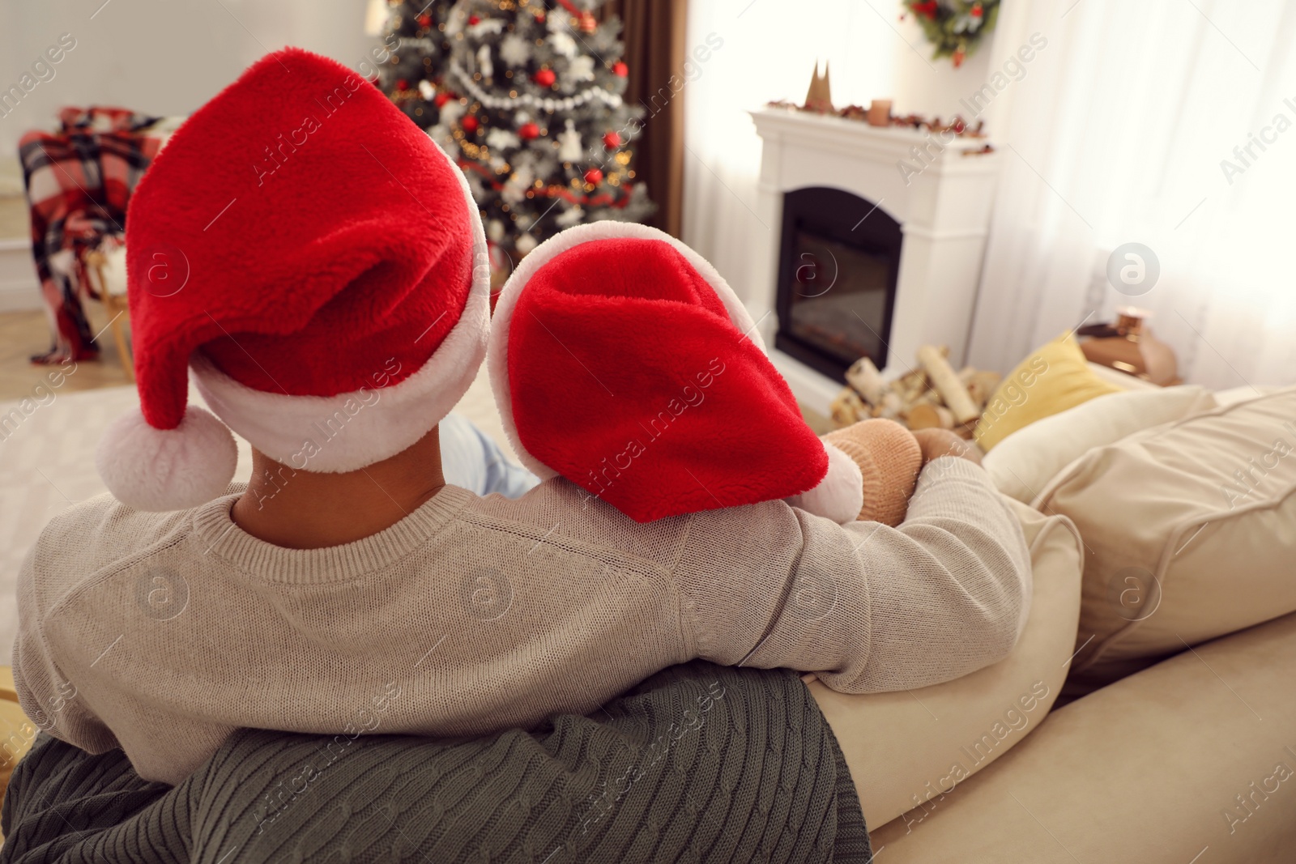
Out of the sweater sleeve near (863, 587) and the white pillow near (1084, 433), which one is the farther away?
the white pillow
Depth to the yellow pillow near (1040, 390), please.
1761 mm
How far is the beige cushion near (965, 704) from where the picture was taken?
875 mm
